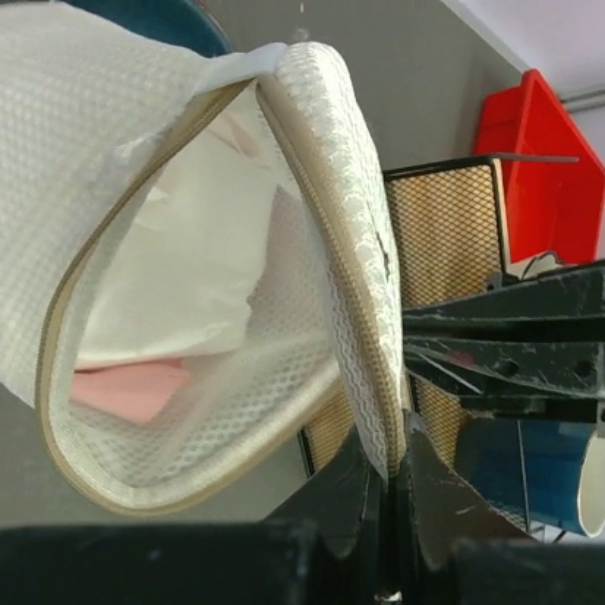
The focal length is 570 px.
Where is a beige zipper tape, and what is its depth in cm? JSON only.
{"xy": [289, 128], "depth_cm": 10.8}
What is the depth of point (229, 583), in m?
0.032
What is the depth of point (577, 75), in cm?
92.5
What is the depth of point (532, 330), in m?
0.251
